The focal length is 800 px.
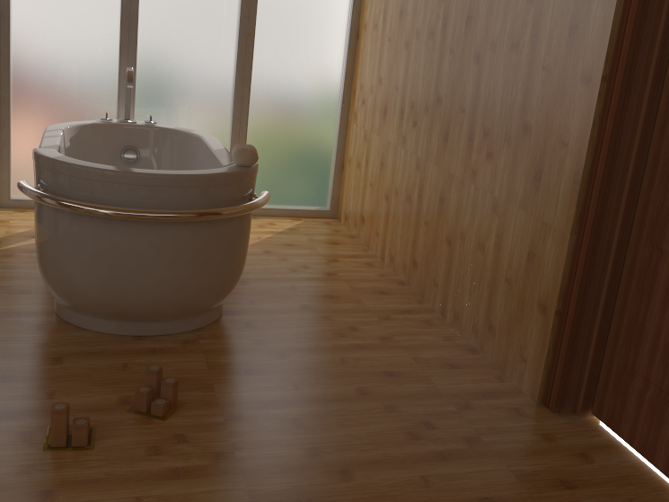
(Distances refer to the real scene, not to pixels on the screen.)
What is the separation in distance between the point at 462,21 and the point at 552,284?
1379mm

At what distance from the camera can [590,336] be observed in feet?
9.31

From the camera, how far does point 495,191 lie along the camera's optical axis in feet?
10.8

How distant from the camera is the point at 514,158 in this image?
123 inches

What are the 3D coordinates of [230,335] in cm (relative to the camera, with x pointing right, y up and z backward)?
(-43, -34, -326)

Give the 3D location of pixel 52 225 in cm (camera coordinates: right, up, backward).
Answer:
(-104, 9, -295)

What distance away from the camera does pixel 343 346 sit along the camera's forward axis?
3.28 m

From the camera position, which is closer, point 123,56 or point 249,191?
point 249,191

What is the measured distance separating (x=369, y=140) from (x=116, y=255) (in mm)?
2194

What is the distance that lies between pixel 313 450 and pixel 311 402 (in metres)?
0.31

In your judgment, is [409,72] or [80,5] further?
[80,5]

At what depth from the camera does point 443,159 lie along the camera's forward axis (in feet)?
12.3

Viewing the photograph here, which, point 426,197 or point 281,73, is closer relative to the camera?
point 426,197

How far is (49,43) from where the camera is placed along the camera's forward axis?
14.8 feet

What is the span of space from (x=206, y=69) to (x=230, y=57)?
16 cm

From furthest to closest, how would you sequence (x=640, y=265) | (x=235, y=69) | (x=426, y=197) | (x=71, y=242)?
(x=235, y=69), (x=426, y=197), (x=71, y=242), (x=640, y=265)

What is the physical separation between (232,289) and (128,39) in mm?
2048

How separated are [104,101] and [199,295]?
2099 mm

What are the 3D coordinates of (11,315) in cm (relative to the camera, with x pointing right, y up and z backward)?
(-130, -26, -321)

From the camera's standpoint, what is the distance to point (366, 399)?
9.35ft

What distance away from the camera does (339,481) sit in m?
2.33

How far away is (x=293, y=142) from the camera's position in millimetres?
5110

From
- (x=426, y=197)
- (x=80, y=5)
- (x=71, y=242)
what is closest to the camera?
(x=71, y=242)
